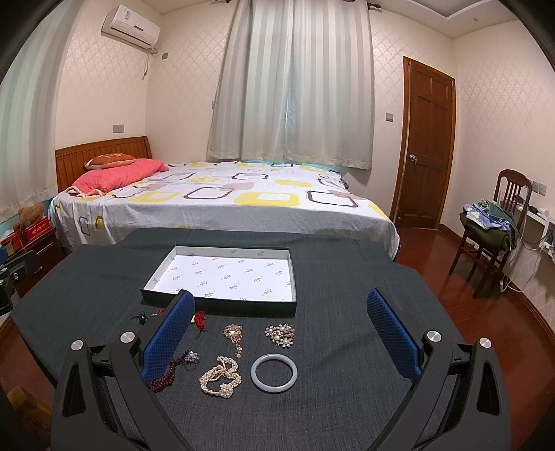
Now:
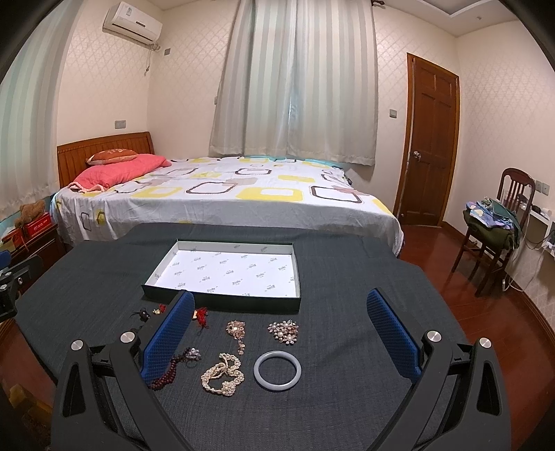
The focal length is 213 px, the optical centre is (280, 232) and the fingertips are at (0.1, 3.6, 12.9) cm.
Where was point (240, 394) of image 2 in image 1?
[238, 396]
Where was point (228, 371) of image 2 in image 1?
[226, 373]
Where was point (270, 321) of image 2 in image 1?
[267, 325]
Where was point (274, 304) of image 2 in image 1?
[271, 307]
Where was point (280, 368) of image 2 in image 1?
[277, 370]
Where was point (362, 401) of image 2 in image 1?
[359, 402]
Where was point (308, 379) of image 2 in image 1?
[305, 381]
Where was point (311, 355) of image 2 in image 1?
[307, 357]
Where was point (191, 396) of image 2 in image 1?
[190, 398]
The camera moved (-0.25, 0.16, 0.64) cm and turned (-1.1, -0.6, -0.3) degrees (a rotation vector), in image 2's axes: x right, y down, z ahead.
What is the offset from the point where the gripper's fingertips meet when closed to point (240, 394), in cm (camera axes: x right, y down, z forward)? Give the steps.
In image 1: (238, 396)
Lens distortion: too large to triangulate
Depth by eye ≈ 22.6 cm
Right of the camera ≈ -5.5 cm
Down from the camera ≈ 22.3 cm
Offset = (right, down, depth) - fingertips = (-5.5, 22.3, 22.6) - (0.1, 3.6, 12.9) = (-5.6, 18.7, 9.7) cm
Between the fingers? no
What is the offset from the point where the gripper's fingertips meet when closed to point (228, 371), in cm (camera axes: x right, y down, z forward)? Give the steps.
In image 1: (226, 373)
Lens distortion: too large to triangulate
Depth by eye ≈ 25.4 cm
Right of the camera ≈ -7.5 cm
Down from the camera ≈ 20.0 cm
Offset = (right, down, depth) - fingertips = (-7.5, 20.0, 25.4) - (0.1, 3.6, 12.9) = (-7.6, 16.4, 12.5) cm
Between the fingers? no
